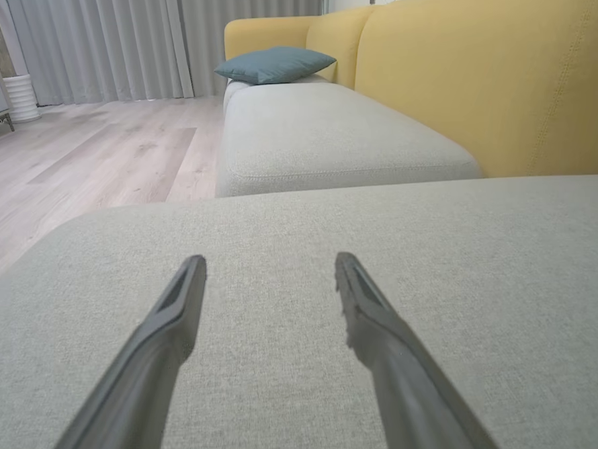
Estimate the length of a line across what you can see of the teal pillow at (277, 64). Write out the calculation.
Actual size: about 65.5 cm
Endpoints: (215, 69), (335, 60)
Apparent size = sqrt((335 - 215)^2 + (69 - 60)^2) = 120 px
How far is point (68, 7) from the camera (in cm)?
303.3
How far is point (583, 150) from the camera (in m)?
0.60
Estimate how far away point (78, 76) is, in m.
3.35
